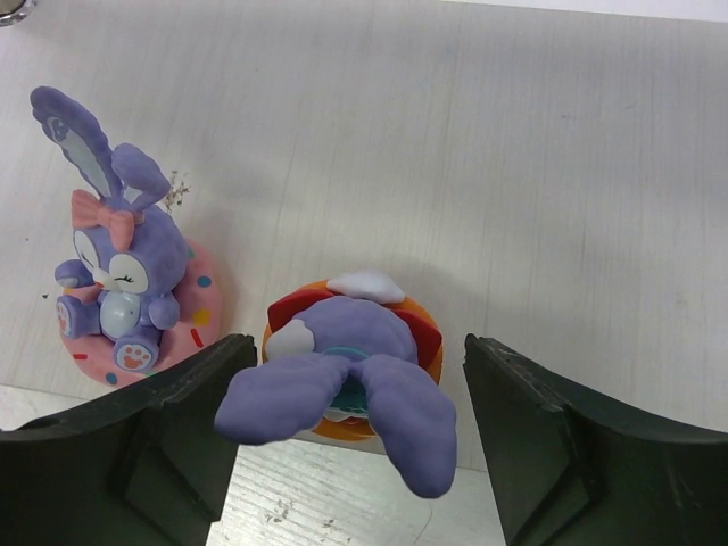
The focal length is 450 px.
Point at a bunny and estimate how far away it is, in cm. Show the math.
Location: (132, 249)
Edges: (104, 135), (133, 370)
Size in pixels = sqrt((133 - 104)^2 + (370 - 135)^2) = 237 px
True size ≈ 7.6 cm
Distance from the camera = focal length * true size / size in pixels = 450 * 7.6 / 237 = 14.4 cm
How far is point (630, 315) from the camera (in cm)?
16.7
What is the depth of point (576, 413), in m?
0.080
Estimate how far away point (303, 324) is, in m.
0.104
